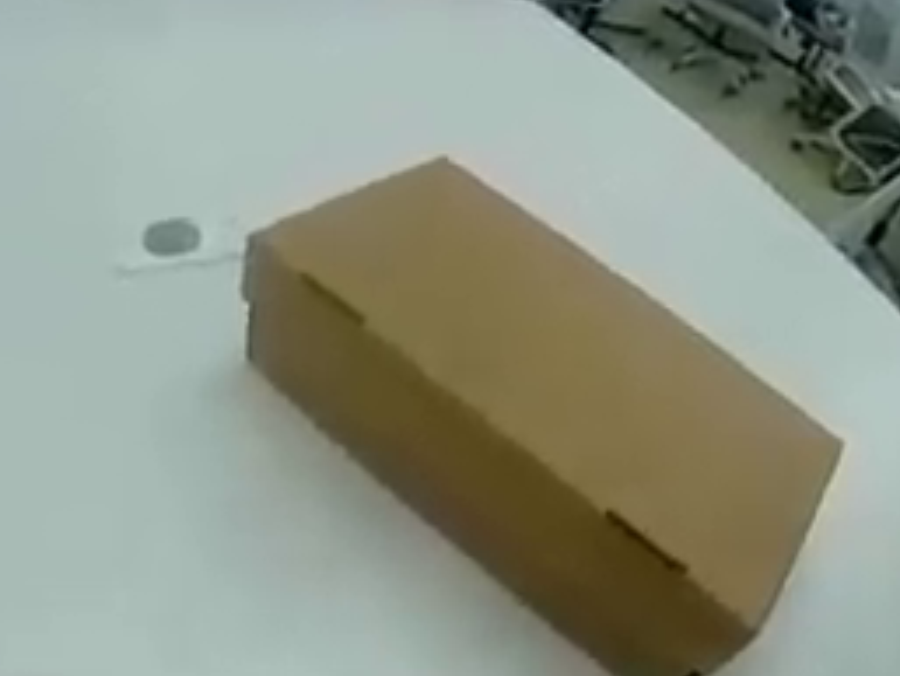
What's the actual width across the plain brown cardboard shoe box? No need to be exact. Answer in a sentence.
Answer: The plain brown cardboard shoe box measures 17 cm across.
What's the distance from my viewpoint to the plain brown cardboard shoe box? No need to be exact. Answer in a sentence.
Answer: The plain brown cardboard shoe box has a depth from the camera of 31 cm.
